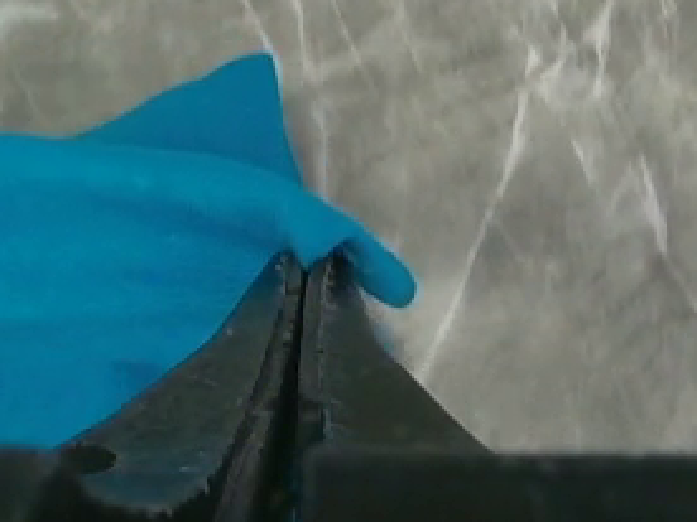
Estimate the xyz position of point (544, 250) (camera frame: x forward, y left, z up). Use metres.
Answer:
(0.327, -0.064, 0.004)

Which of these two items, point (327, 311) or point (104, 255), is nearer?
point (327, 311)

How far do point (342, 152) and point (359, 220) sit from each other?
0.074ft

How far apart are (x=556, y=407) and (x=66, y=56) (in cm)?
19.1

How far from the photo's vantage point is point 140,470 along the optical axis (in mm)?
74

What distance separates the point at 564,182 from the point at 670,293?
0.051 metres

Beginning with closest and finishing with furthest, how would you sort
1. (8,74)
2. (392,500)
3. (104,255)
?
(392,500) < (104,255) < (8,74)

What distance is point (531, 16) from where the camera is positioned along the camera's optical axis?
329 millimetres

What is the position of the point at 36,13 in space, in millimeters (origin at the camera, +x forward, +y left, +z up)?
(302, 97, 77)

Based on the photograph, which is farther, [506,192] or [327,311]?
[506,192]

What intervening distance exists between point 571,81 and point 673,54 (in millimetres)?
39

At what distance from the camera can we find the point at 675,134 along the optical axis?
33.6 cm

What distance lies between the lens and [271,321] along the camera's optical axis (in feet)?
0.377

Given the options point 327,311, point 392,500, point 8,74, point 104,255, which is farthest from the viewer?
point 8,74

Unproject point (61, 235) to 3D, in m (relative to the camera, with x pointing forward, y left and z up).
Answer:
(0.269, 0.078, 0.007)

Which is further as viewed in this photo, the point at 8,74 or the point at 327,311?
the point at 8,74

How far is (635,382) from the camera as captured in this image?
1.085 feet

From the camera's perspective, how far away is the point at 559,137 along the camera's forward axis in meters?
0.329

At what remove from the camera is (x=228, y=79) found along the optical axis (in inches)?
12.08

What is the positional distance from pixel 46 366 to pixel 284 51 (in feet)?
0.397

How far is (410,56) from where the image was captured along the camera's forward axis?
322 millimetres

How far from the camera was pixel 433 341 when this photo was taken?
1.049ft

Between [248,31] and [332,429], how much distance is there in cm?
24.6
